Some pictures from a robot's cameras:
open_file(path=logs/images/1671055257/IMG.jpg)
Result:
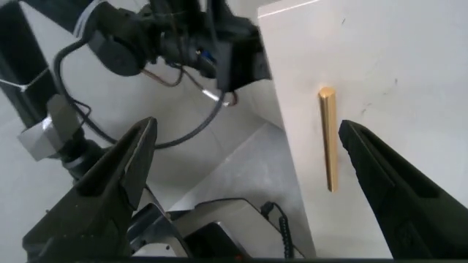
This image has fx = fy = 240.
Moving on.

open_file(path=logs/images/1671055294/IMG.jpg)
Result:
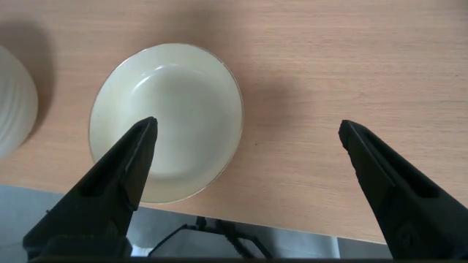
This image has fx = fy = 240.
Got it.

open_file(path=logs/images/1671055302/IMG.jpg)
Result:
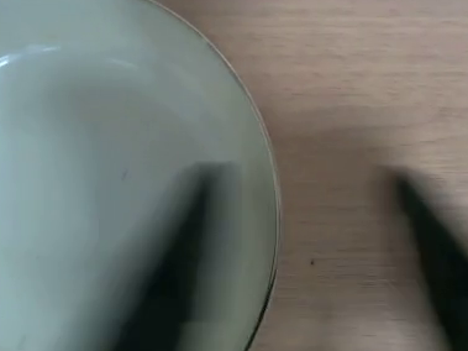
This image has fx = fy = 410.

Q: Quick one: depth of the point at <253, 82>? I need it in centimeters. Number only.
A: 14.8
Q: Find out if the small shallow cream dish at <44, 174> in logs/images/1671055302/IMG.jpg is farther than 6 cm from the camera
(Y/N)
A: Y
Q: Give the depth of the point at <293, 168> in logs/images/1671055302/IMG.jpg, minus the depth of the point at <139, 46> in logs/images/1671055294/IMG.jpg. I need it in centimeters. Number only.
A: -13.1
